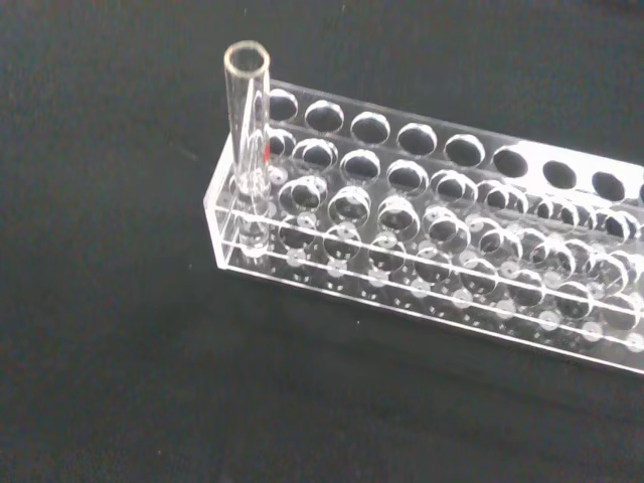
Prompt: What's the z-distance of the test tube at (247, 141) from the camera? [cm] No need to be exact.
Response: 26 cm.

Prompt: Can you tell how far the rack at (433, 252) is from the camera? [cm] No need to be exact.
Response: 30 cm.

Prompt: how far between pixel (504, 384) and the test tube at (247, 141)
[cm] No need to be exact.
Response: 19 cm.

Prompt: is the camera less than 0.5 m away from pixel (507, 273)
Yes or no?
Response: Yes.

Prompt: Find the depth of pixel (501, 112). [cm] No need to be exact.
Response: 41 cm.

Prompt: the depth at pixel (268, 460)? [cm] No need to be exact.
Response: 30 cm.

